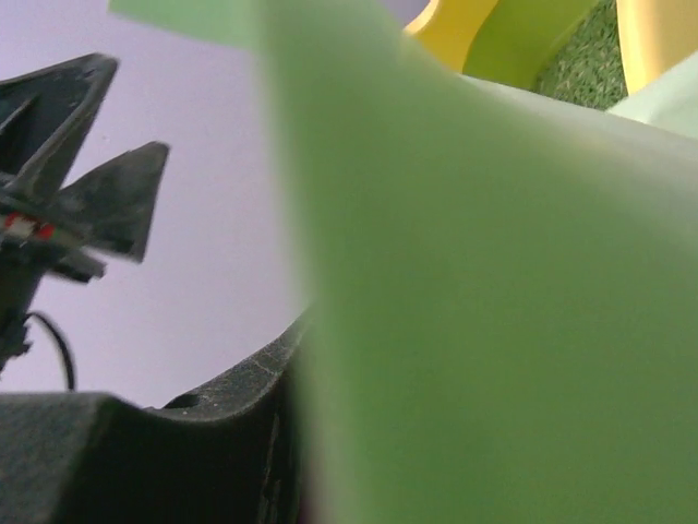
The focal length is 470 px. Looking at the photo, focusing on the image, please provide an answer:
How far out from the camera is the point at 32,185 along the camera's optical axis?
20.2 centimetres

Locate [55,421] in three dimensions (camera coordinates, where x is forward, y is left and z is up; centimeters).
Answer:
(3.7, 2.2, -1.2)

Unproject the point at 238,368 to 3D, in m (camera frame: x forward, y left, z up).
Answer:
(0.101, 0.023, -0.022)

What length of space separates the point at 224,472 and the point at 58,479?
2.8 cm

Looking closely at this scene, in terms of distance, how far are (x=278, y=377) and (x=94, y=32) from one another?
618 millimetres

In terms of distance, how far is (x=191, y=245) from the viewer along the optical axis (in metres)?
0.616

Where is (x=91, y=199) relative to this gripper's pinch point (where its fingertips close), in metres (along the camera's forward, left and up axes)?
(0.161, 0.169, 0.057)

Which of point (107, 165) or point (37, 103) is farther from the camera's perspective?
point (107, 165)

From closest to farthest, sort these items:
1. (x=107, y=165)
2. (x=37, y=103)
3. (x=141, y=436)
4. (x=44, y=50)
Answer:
(x=141, y=436), (x=37, y=103), (x=107, y=165), (x=44, y=50)

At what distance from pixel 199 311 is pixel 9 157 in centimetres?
43.1

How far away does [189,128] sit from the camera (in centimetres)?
60.0

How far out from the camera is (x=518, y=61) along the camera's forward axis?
402 millimetres

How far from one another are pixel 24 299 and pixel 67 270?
0.023 meters

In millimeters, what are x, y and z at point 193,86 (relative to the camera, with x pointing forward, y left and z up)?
(598, 190, 216)

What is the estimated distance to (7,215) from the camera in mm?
214

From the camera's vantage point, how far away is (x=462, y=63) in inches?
15.65

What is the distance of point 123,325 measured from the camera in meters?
0.606

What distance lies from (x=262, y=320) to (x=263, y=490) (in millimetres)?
580

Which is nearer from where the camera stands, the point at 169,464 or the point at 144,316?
the point at 169,464

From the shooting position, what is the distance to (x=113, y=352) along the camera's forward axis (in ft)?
1.991

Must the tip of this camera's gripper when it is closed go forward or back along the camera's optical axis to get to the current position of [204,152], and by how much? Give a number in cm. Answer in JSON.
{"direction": "forward", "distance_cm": 45.9}

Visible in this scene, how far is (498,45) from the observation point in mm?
389

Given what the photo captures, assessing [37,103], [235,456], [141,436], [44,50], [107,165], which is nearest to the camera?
[141,436]

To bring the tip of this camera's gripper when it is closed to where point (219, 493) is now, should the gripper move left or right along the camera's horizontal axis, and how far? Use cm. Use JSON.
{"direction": "left", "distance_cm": 2.3}

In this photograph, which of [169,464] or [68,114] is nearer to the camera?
[169,464]

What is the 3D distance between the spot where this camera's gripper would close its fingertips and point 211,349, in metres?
0.530

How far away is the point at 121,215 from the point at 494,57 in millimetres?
318
